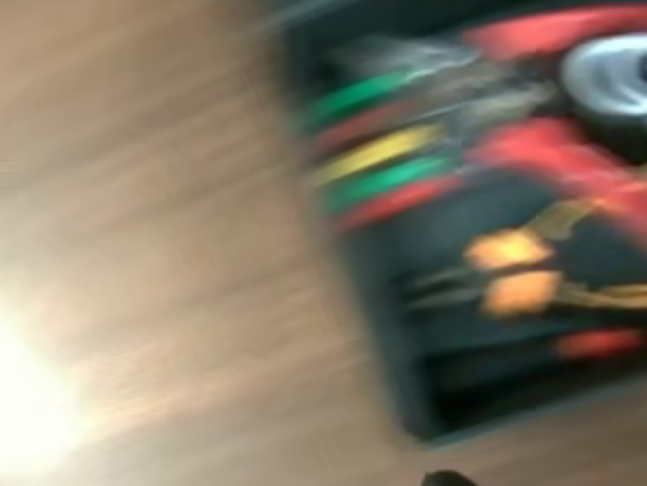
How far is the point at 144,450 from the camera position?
373mm

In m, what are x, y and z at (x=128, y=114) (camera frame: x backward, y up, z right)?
(-0.392, 0.069, -0.105)

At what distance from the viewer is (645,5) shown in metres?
0.39

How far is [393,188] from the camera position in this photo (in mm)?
379

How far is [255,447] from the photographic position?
1.227 feet

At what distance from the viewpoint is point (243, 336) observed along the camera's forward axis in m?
0.38

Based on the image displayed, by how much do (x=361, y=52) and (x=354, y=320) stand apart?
0.13 m

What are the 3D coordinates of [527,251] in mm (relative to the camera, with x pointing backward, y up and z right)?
(-379, -4, 93)

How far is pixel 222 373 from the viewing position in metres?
0.38

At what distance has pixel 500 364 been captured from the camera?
1.229 feet

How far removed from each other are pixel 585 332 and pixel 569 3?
0.16 meters

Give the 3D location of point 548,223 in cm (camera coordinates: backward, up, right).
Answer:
(-38.0, 0.9, 10.2)

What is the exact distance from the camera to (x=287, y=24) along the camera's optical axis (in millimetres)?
315

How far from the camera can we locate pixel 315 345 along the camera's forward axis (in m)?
0.38

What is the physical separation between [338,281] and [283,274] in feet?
0.09

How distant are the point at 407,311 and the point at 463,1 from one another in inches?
5.76

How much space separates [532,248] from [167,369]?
0.18 metres

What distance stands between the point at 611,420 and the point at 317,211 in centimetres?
16.5
